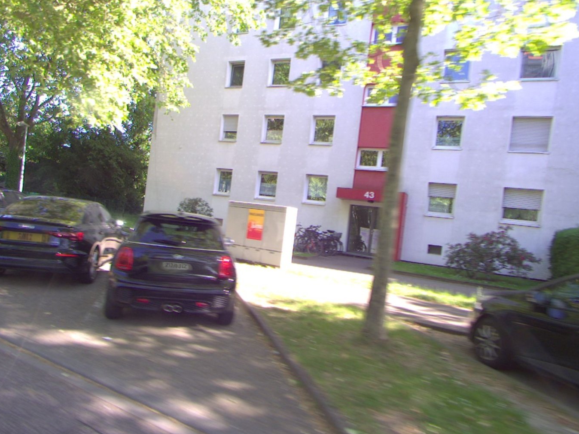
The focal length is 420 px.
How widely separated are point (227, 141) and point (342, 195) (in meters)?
7.43

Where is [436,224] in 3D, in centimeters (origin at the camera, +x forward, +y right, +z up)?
(1812, 620, -32)

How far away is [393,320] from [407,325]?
1.23 ft

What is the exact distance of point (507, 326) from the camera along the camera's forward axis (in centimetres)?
527

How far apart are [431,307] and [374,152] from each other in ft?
45.8

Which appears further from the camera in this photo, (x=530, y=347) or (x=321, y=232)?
(x=321, y=232)

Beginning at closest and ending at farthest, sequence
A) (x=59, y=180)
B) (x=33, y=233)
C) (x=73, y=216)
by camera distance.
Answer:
(x=33, y=233) → (x=73, y=216) → (x=59, y=180)

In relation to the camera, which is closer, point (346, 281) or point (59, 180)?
point (346, 281)

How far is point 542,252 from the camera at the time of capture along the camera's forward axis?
54.5 ft

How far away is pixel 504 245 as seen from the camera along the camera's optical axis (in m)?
15.3

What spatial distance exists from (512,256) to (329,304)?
9.24 metres

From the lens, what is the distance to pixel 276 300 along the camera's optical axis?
24.8 feet

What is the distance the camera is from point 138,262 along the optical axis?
5085 mm

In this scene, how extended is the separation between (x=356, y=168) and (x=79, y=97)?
496 inches

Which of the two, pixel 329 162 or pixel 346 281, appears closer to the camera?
pixel 346 281

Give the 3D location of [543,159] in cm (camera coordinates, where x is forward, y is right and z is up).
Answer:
(1685, 979, 211)

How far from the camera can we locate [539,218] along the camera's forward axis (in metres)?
17.0

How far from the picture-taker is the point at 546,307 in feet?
15.8

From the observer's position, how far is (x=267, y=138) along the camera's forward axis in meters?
21.8

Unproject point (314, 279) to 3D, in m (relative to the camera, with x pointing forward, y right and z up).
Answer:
(10.60, 0.63, -1.51)

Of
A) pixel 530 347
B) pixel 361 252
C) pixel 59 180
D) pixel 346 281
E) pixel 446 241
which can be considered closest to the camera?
pixel 530 347

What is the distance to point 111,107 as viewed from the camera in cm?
1319

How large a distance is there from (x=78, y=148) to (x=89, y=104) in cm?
2742
